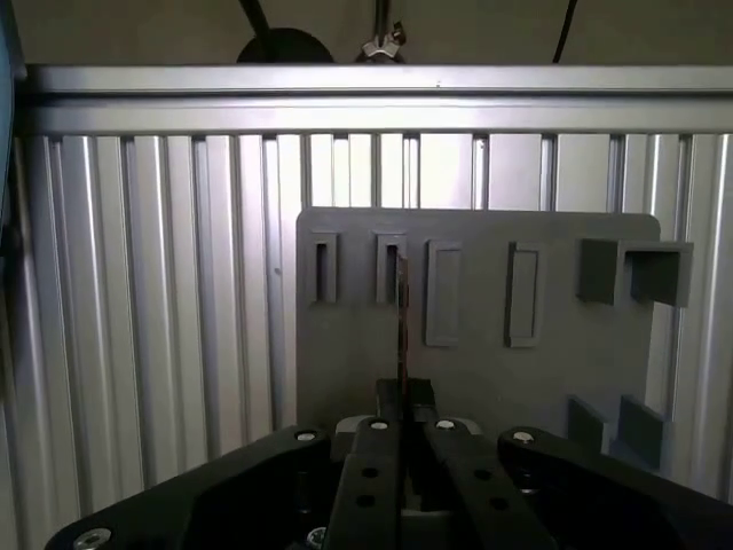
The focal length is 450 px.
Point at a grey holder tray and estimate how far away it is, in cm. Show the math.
Pixel: (530, 321)
Opposite edges: (298, 325), (649, 334)
Size in pixels = sqrt((649 - 298)**2 + (334 - 325)**2) = 351 px
Actual size ~ 20.4 cm
Distance = focal length * actual size / size in pixels = 450 * 20.4 / 351 = 26.2 cm
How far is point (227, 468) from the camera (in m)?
0.094
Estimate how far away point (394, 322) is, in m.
0.255
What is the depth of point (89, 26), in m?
0.987
